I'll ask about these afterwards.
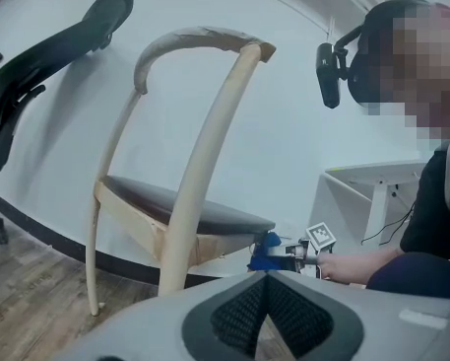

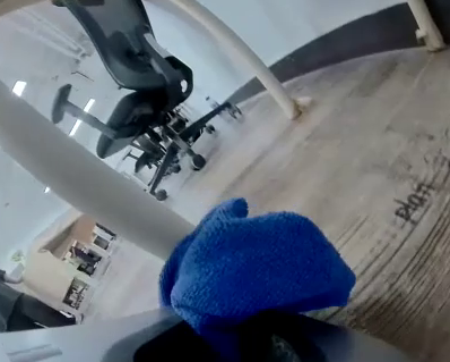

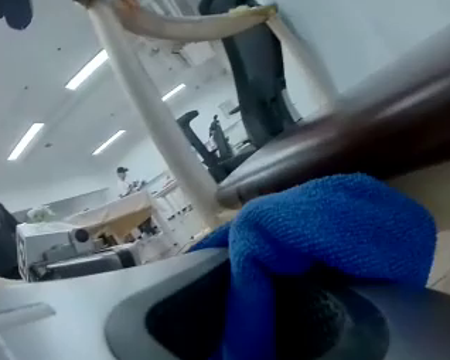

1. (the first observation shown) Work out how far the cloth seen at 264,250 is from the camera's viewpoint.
0.346 m
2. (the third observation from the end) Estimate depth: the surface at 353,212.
0.802 m
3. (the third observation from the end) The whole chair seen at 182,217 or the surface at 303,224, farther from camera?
the surface at 303,224
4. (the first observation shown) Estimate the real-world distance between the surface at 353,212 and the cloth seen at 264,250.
0.938 m
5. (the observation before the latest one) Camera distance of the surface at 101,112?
4.450 m
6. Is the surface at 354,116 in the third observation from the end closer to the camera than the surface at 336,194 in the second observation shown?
no
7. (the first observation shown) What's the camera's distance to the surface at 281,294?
0.076 m
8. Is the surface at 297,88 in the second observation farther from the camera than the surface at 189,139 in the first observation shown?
no
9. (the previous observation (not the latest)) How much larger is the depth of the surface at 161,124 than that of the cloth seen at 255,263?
0.825 m
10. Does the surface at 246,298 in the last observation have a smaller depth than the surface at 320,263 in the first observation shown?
yes
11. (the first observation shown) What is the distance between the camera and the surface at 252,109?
0.710 m
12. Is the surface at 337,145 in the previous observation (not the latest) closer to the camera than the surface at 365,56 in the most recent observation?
yes
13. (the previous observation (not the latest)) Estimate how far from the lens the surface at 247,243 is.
0.075 m
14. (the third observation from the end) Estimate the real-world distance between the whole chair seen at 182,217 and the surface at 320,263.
0.339 m
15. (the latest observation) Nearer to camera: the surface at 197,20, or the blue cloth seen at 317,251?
the blue cloth seen at 317,251
